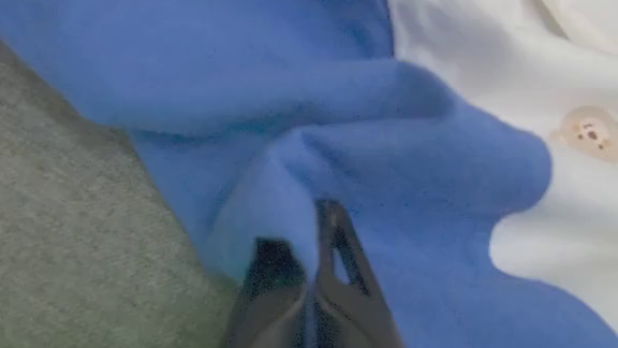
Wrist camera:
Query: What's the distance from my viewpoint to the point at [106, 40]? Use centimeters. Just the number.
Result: 11.1
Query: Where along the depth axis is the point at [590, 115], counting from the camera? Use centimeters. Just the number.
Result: 16.3
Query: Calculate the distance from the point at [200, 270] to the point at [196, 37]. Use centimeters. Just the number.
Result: 5.4
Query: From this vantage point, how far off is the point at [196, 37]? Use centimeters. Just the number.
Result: 12.2
